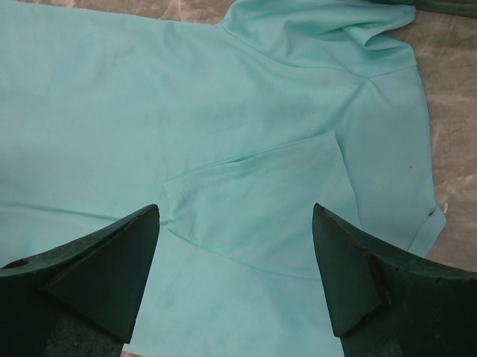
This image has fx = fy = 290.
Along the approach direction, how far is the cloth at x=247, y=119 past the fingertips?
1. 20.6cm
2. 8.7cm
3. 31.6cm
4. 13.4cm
4
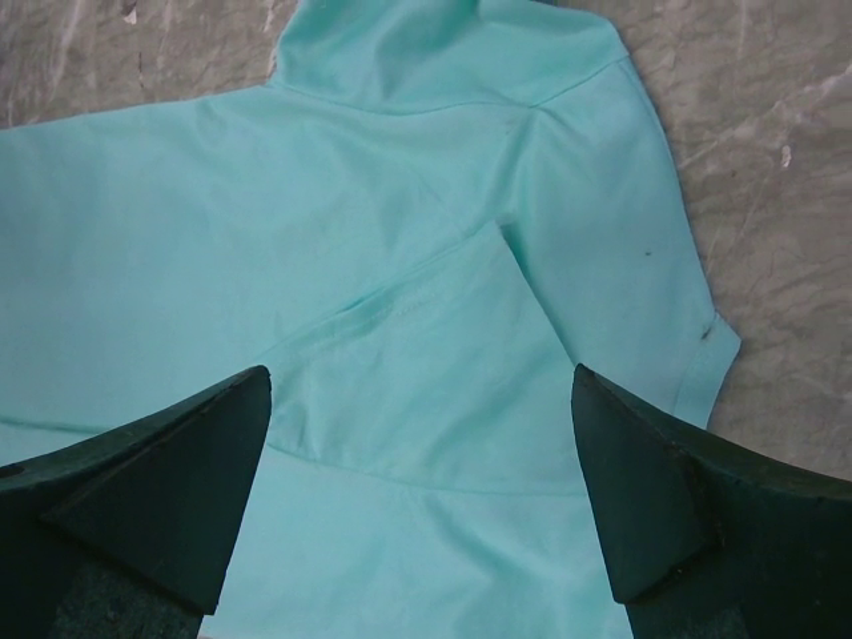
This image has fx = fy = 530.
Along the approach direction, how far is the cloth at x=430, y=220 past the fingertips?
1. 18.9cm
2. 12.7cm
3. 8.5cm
2
